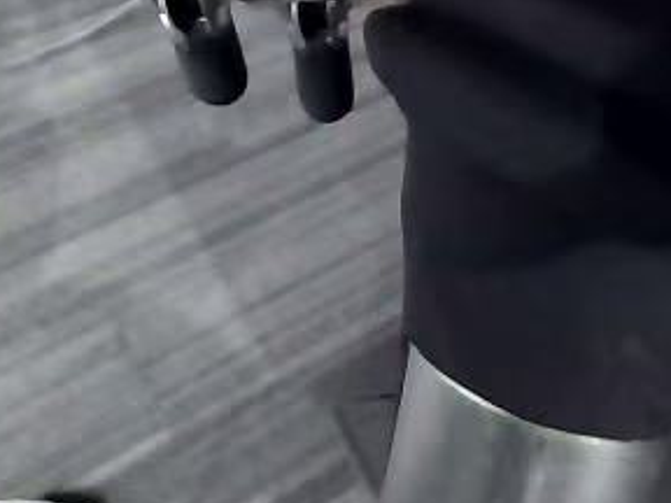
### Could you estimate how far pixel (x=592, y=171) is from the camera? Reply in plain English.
Looks like 9.6 cm.

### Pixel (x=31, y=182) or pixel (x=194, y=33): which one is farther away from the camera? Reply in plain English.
Farther: pixel (x=31, y=182)

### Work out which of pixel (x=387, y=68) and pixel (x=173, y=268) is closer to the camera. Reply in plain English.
Should be pixel (x=387, y=68).

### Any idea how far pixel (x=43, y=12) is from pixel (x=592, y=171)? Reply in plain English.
I'd say 67.3 cm.

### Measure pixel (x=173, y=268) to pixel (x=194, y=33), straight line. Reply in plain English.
It's about 49.8 cm.

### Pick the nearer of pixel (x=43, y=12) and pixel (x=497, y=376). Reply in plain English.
Pixel (x=497, y=376), I think.

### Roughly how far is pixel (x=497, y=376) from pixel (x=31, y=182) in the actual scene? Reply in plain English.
It comes to 58.1 cm.

